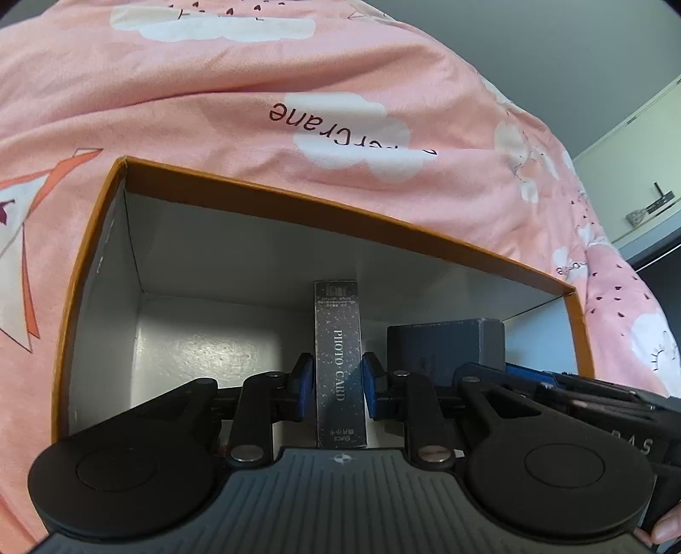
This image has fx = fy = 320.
I want to know how far the pink duvet at pixel (297, 85) is from the camera.
1: 9.3 in 2: 13.4 in

1

For this image, determine the depth of the orange cardboard box at pixel (340, 209).
1: 2.8 in 2: 4.4 in

2

Which is at a greater distance from the camera, the spot at pixel (539, 266) or the grey box at pixel (447, 345)?
1: the grey box at pixel (447, 345) 2: the spot at pixel (539, 266)

2

